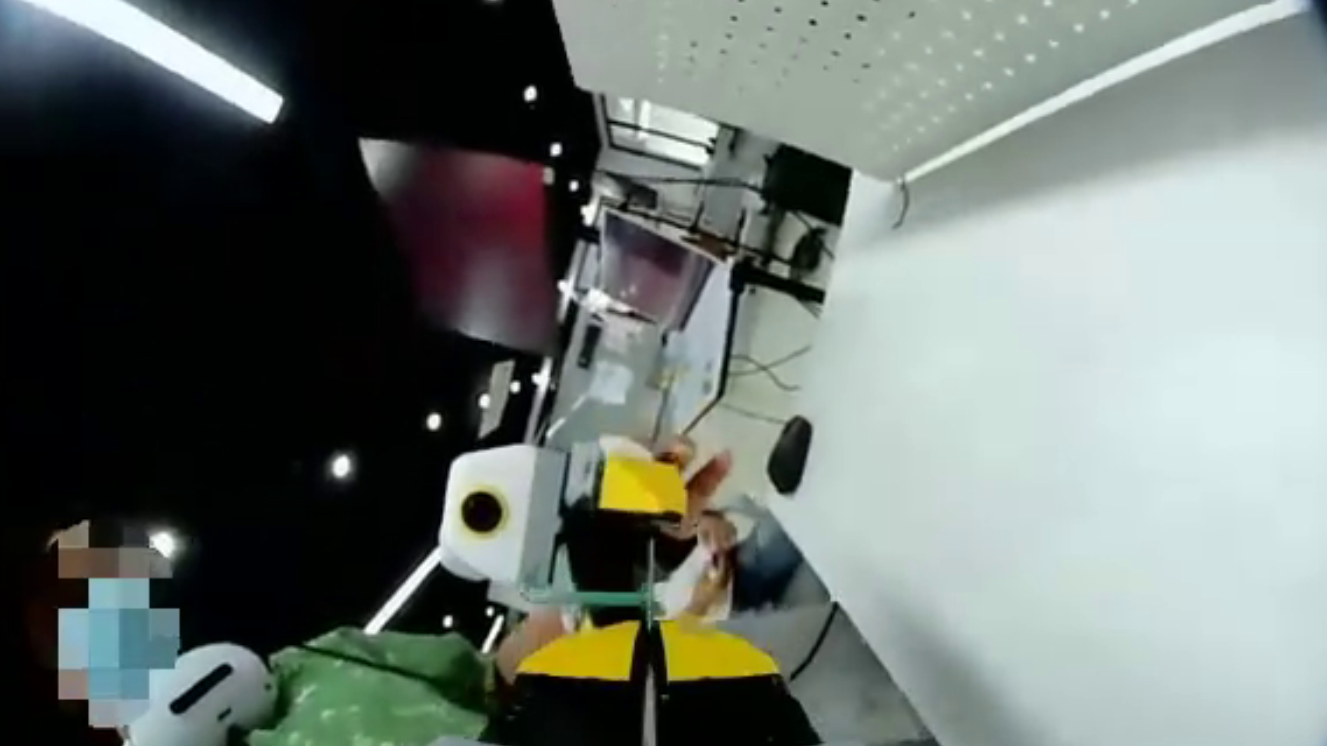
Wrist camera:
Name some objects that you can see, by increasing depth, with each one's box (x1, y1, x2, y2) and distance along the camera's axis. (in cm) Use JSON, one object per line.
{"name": "black computer mouse", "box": [767, 417, 812, 494], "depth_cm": 58.2}
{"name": "red display screen", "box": [361, 140, 557, 354], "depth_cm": 78.4}
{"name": "computer monitor", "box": [597, 212, 718, 331], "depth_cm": 94.7}

